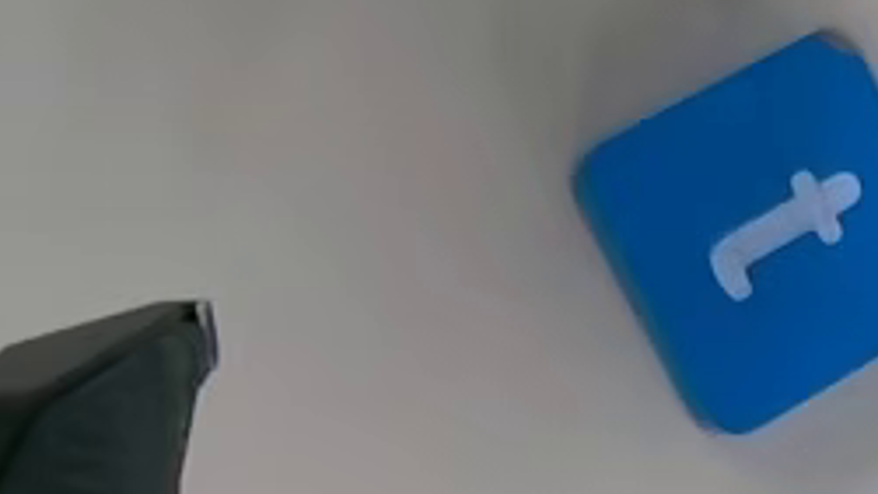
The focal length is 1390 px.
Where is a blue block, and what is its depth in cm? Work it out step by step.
Pixel: (767, 222)
Edges: (700, 93), (852, 373)
Size in the image = sqrt((852 - 700)^2 + (373 - 93)^2) = 319 px
Physical size: about 3.4 cm
Depth = focal length * physical size / size in the image = 1390 * 3.4 / 319 = 14.8 cm
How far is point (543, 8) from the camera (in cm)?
15.3
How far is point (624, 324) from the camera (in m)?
0.150
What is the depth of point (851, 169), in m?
0.147
